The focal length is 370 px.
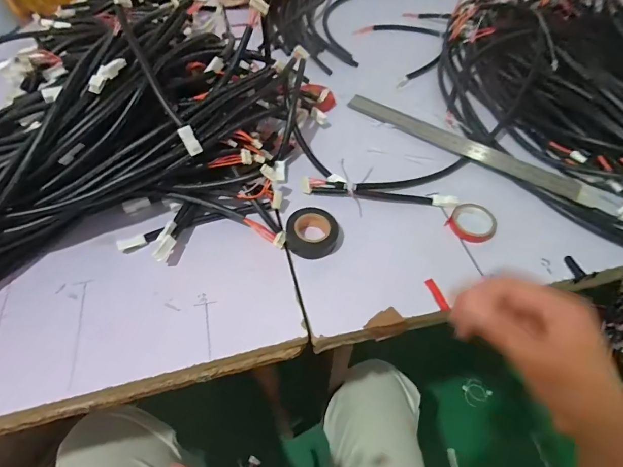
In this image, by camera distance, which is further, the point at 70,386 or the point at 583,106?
the point at 583,106

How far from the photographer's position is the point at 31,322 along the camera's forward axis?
0.344 metres

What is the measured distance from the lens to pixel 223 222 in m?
0.427

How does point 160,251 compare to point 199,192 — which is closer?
point 160,251

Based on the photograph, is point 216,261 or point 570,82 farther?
point 570,82

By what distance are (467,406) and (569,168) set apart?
2.530 ft

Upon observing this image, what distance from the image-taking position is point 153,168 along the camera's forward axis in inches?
14.64

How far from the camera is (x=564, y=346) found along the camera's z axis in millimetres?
236

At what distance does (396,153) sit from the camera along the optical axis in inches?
18.78

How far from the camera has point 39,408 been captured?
304 mm

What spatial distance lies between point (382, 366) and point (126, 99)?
0.532 meters

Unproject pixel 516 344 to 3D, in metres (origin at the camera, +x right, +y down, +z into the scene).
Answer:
(0.133, 0.072, 0.242)

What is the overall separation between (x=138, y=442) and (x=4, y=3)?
758 millimetres

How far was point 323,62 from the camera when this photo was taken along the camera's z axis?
1.931 feet

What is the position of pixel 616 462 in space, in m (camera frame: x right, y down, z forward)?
(0.200, 0.150, 0.245)

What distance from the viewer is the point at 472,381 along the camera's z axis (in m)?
1.019

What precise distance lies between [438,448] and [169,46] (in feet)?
3.512

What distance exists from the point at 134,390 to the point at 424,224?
32.8cm

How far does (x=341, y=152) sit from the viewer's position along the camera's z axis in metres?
0.477

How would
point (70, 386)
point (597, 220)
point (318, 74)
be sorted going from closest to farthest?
point (70, 386)
point (597, 220)
point (318, 74)

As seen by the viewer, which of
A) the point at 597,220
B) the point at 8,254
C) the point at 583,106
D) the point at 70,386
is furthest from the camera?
the point at 583,106

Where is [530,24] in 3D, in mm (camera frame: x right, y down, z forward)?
(312, -298, 531)

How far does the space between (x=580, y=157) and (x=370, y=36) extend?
1.223 ft
